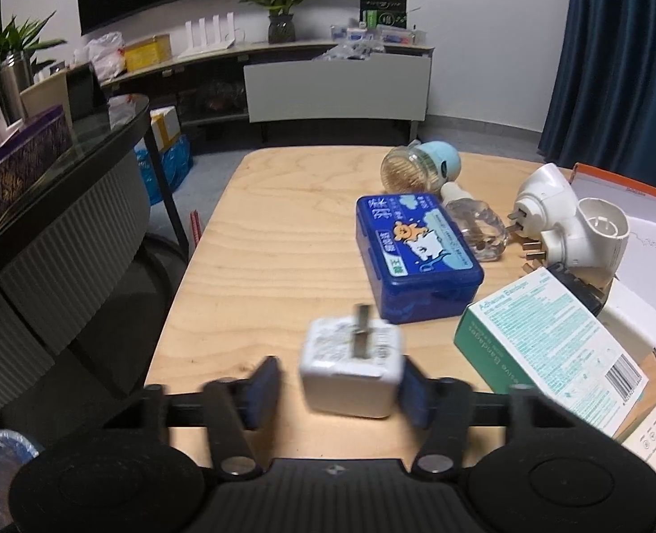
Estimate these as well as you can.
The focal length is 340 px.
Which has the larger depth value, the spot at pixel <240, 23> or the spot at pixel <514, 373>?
The spot at pixel <240, 23>
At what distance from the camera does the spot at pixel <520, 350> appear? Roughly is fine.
13 centimeters
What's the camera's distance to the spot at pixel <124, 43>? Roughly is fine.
112 centimeters
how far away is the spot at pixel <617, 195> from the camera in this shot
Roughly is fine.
26 centimeters
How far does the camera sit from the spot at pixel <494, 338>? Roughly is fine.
14 centimeters
